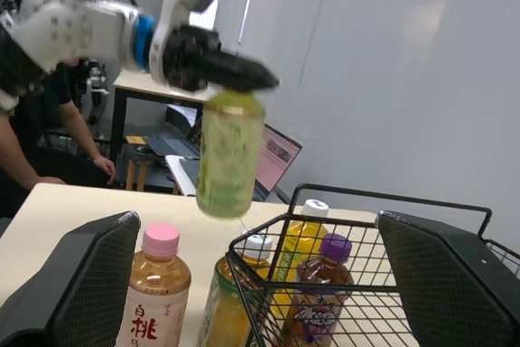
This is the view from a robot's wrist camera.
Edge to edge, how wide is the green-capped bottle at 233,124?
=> Approx. 56 millimetres
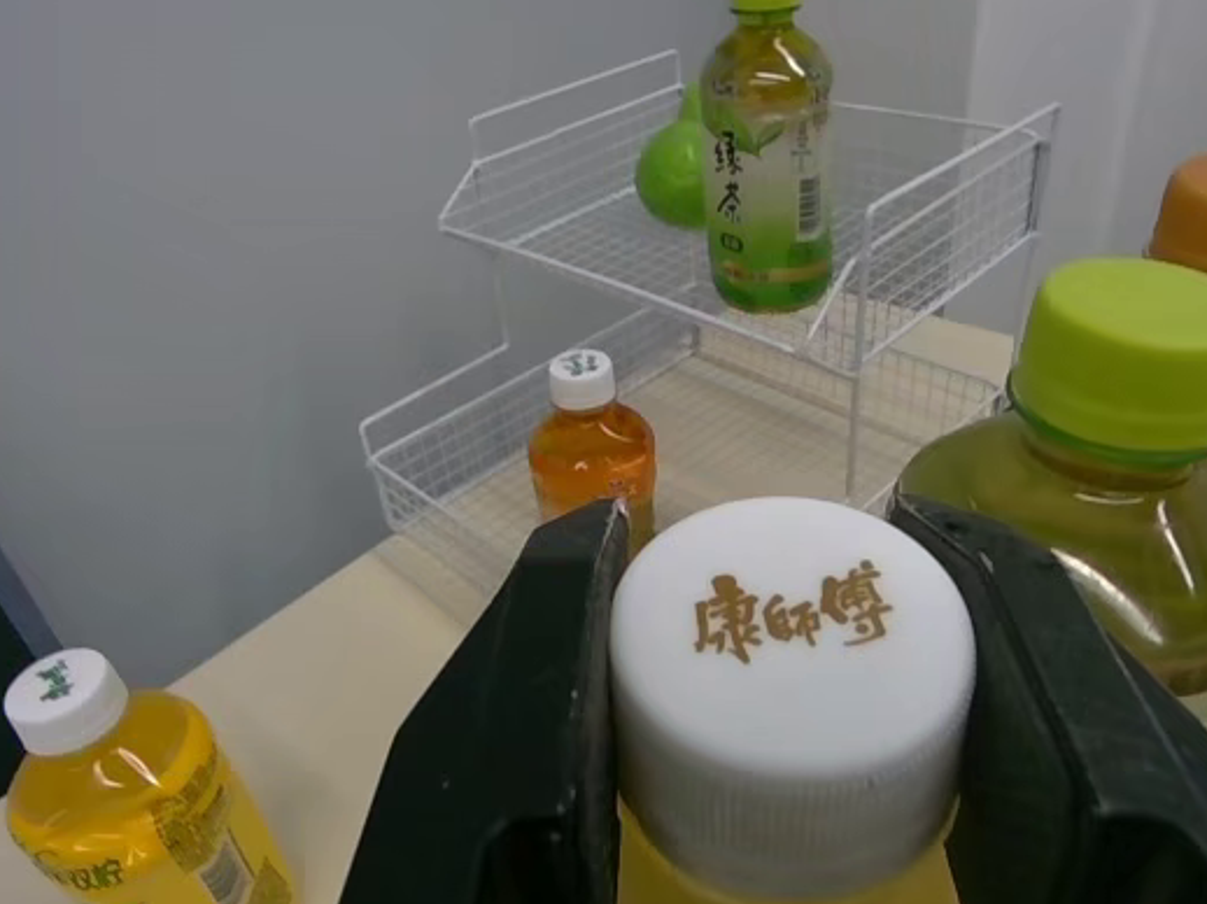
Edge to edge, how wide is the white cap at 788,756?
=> Approx. 28 millimetres
